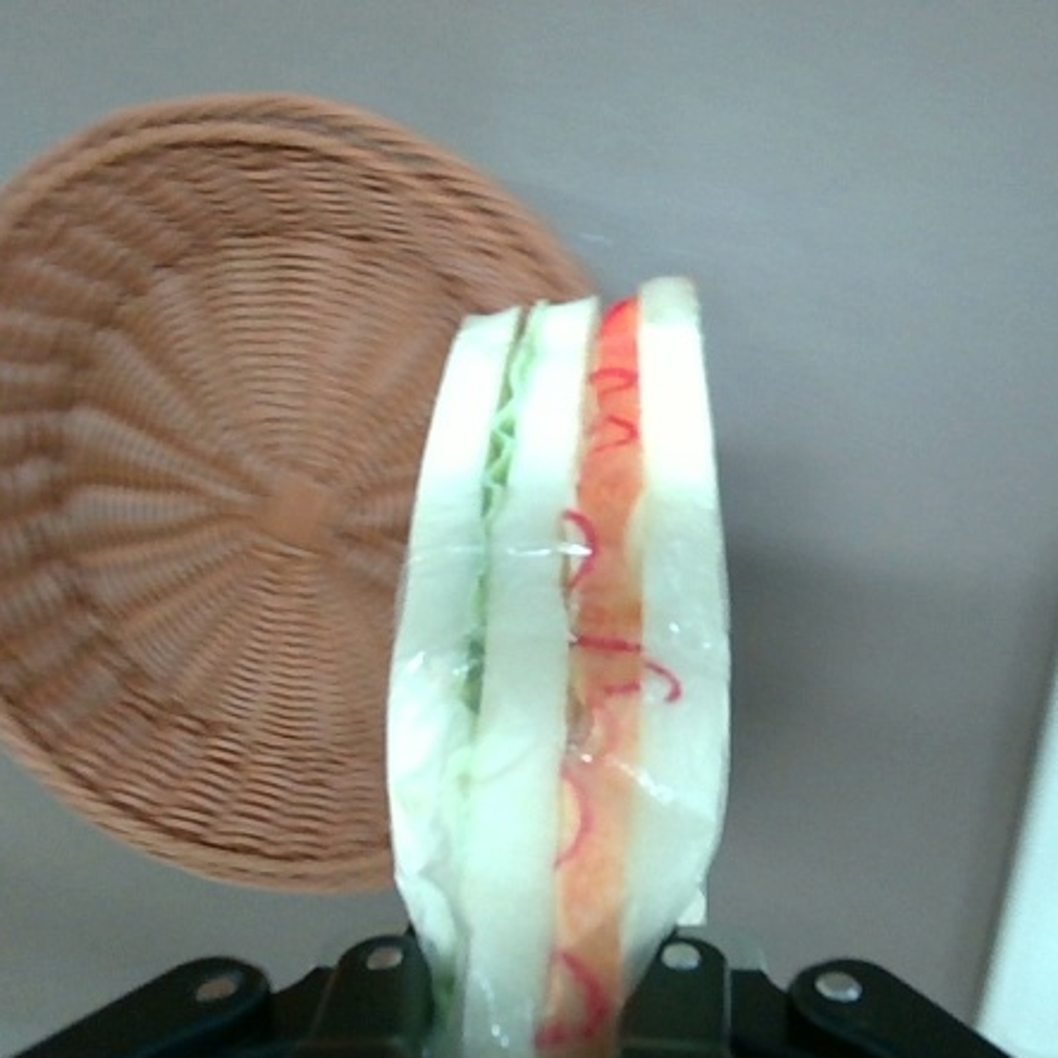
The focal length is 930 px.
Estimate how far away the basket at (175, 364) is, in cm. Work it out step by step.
True size: about 28.4 cm
Opposite edges: (81, 812), (323, 102)
Apparent size = sqrt((323 - 81)^2 + (812 - 102)^2) = 750 px
Distance = focal length * true size / apparent size = 930 * 28.4 / 750 = 35.2 cm
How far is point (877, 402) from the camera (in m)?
0.363
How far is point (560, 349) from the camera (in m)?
0.165
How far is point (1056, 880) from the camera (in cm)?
39.3
